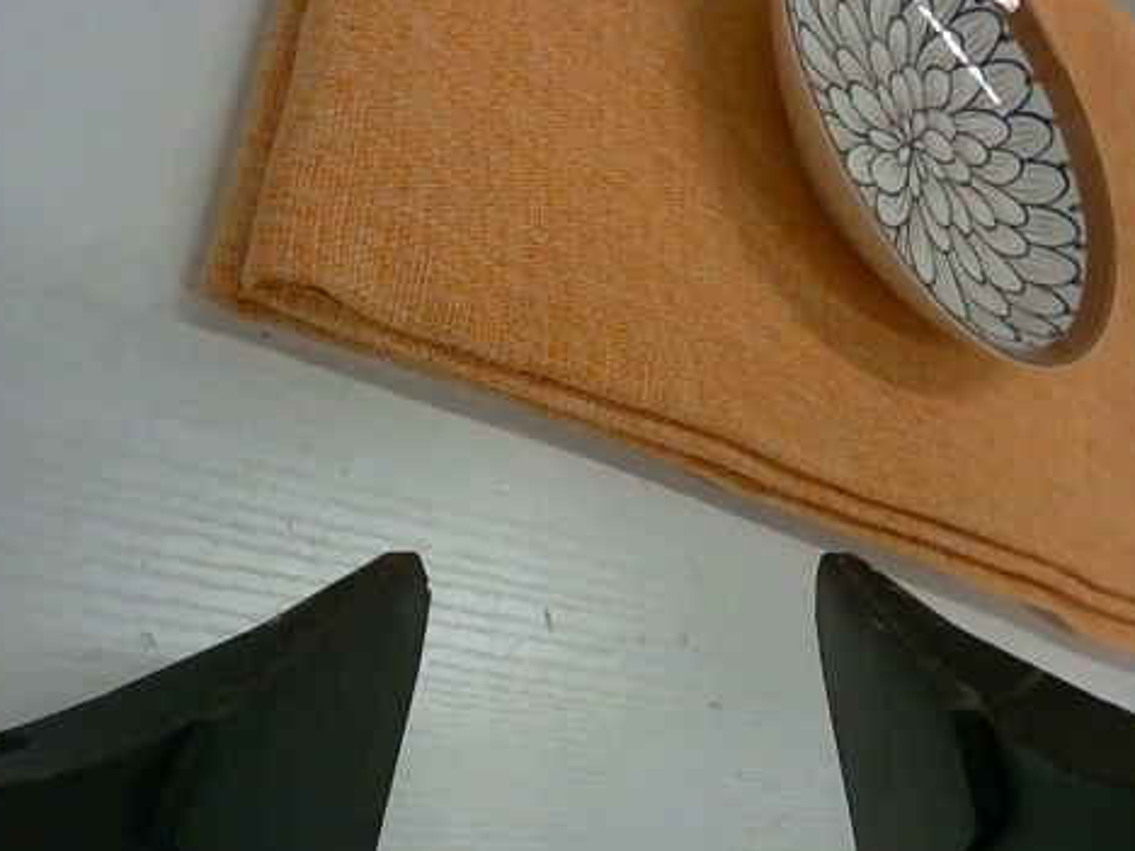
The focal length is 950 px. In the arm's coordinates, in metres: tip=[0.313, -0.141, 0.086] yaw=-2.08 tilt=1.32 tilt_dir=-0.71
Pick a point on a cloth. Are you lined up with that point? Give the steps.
Cloth: pixel (522, 180)
Spot straight below the gripper: (413, 651)
Gap right in the picture ~ 0.009 m
Gap up in the picture ~ 0.119 m
Picture right, in the arm's axes = (cos(yaw), sin(yaw)) = (cos(-2.08), sin(-2.08)) = (-0.487, -0.873)
Picture up, in the arm's axes = (-sin(yaw), cos(yaw)) = (0.873, -0.487)
Move = gap right * picture right + gap up * picture up = 0.009 * (-0.487, -0.873) + 0.119 * (0.873, -0.487) = (0.100, -0.066) m
Target = tip + move = (0.313, -0.141) + (0.100, -0.066) = (0.413, -0.207) m
Distance to move = sqrt(0.100**2 + (-0.066)**2) = 0.120 m
Lined up (within 0.02 m)? 0.120 >= 0.02, so no
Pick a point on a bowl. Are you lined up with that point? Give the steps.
Bowl: pixel (937, 117)
Spot straight below the gripper: (413, 651)
Gap right in the picture ~ 0.198 m
Gap up in the picture ~ 0.240 m
Picture right, in the arm's axes = (cos(yaw), sin(yaw)) = (cos(-2.08), sin(-2.08)) = (-0.487, -0.873)
Picture up, in the arm's axes = (-sin(yaw), cos(yaw)) = (0.873, -0.487)
Move = gap right * picture right + gap up * picture up = 0.198 * (-0.487, -0.873) + 0.240 * (0.873, -0.487) = (0.113, -0.290) m
Target = tip + move = (0.313, -0.141) + (0.113, -0.290) = (0.426, -0.431) m
Distance to move = sqrt(0.113**2 + (-0.290)**2) = 0.311 m
Lined up (within 0.02 m)? 0.311 >= 0.02, so no
